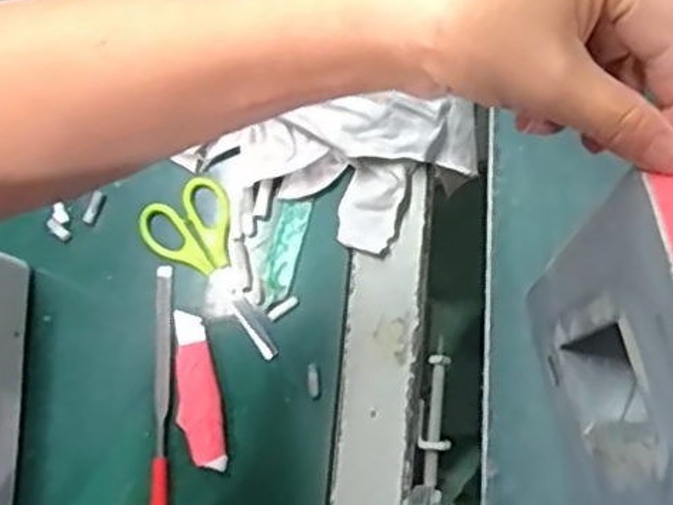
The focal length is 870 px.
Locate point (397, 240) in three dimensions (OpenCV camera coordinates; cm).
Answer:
(4.2, -0.8, 57.3)

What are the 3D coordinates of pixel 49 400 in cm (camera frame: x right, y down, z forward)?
(-18.3, 9.5, 59.5)

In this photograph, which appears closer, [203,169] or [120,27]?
[120,27]

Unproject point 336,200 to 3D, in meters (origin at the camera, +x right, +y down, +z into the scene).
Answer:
(0.002, -0.036, 0.589)

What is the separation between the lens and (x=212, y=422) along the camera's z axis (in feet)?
1.848

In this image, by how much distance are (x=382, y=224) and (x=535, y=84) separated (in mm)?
335

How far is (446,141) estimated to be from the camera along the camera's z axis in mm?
587

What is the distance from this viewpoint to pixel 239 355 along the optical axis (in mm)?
581

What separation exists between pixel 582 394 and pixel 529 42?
0.296 meters

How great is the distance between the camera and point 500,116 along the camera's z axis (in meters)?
0.604

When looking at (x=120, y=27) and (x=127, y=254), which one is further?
(x=127, y=254)

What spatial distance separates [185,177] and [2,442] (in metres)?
0.198

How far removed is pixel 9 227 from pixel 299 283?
19.9 centimetres

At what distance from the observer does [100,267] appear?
0.610 meters

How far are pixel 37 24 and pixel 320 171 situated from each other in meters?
0.333

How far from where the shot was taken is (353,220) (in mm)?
580

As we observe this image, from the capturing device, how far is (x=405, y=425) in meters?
0.551

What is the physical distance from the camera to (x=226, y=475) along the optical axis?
0.565 m

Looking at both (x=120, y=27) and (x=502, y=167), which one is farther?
(x=502, y=167)

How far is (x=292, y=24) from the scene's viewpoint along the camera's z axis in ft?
0.839

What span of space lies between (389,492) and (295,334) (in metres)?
0.118
